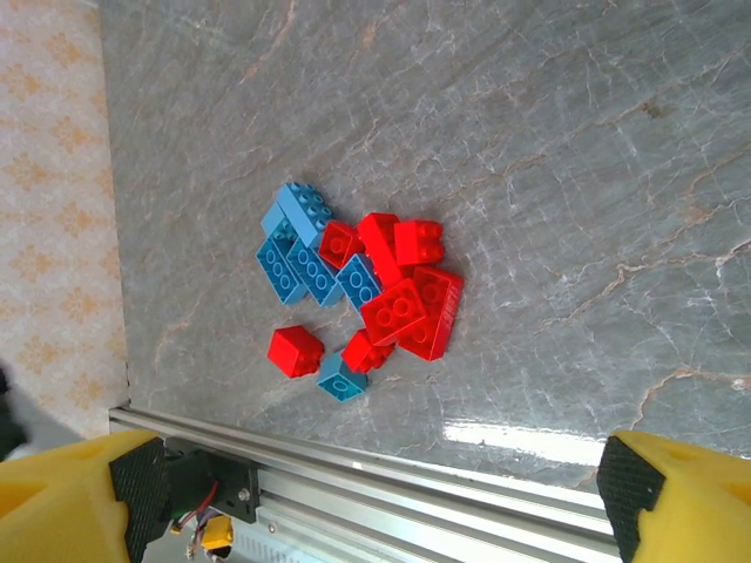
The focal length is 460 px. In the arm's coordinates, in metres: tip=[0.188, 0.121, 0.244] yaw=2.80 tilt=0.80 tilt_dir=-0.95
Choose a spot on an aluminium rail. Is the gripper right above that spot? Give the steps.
Aluminium rail: pixel (411, 481)
Spot straight below the gripper: (636, 327)
Error right in the image ≈ -0.167 m
Error up in the image ≈ -0.144 m
Image right, in the arm's axes = (cos(yaw), sin(yaw)) = (cos(2.80), sin(2.80)) = (-0.942, 0.335)
Image up, in the arm's axes = (-sin(yaw), cos(yaw)) = (-0.335, -0.942)
Move = error right × image right + error up × image up = -0.167 × (-0.942, 0.335) + (-0.144) × (-0.335, -0.942) = (0.206, 0.080) m
New position = tip + move = (0.188, 0.121) + (0.206, 0.080) = (0.394, 0.201) m
Distance to move = √(0.206² + 0.080²) = 0.221 m
Lined up (within 0.02 m)? 0.221 ≥ 0.02, so no
